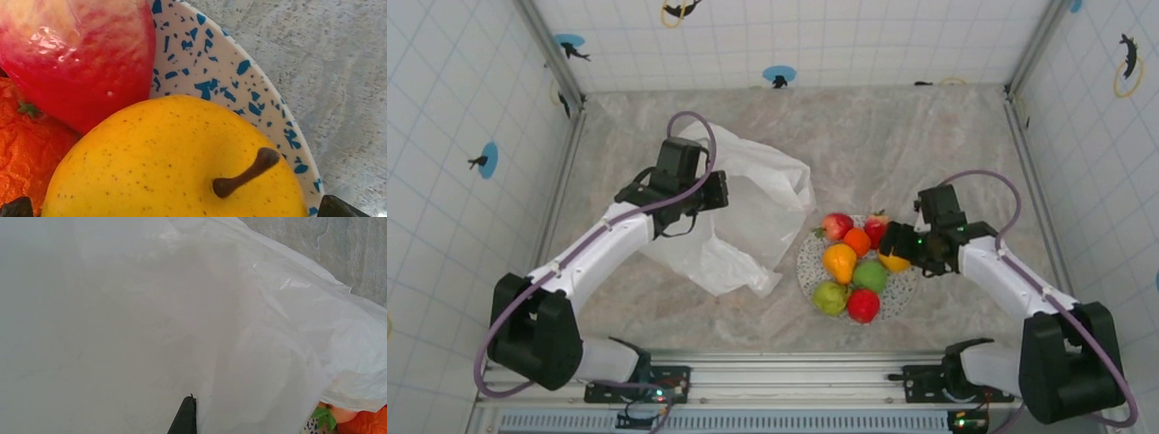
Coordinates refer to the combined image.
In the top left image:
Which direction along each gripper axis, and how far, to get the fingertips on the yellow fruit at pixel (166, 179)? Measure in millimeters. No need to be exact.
2 millimetres to the left, then 24 millimetres up, then 12 millimetres back

